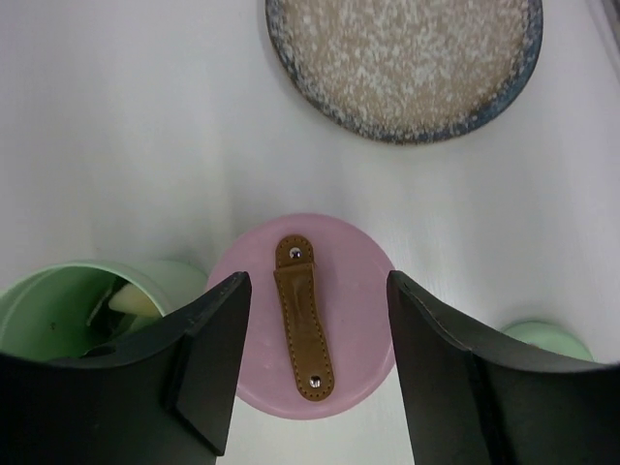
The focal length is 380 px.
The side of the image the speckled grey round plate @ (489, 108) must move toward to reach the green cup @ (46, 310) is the left.
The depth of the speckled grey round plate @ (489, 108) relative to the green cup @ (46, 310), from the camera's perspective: farther.
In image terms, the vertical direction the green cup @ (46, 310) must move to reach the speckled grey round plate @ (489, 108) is up.
